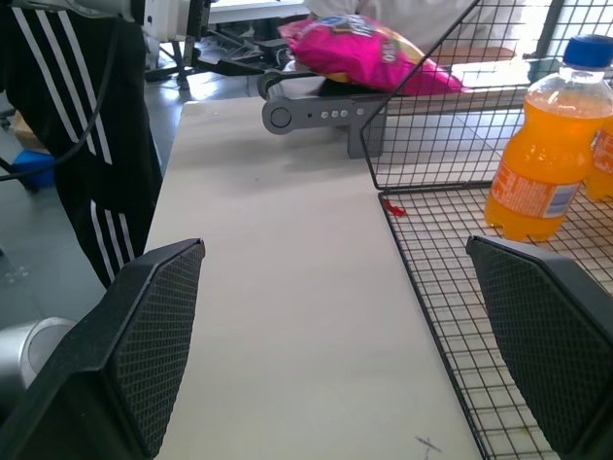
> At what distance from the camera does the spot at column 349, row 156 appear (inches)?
Close to 18.1 inches.
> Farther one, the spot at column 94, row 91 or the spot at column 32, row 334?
That would be the spot at column 94, row 91.
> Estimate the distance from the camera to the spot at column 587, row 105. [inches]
About 10.1 inches from the camera.
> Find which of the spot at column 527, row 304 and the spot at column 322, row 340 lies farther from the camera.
Probably the spot at column 322, row 340.
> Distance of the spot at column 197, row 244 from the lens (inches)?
Around 3.7 inches.
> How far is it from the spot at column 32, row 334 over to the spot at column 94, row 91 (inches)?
About 19.4 inches.
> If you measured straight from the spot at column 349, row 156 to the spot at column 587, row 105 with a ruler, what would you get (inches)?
My estimate is 9.6 inches.
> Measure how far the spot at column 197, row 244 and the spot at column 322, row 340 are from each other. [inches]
It's about 7.4 inches.
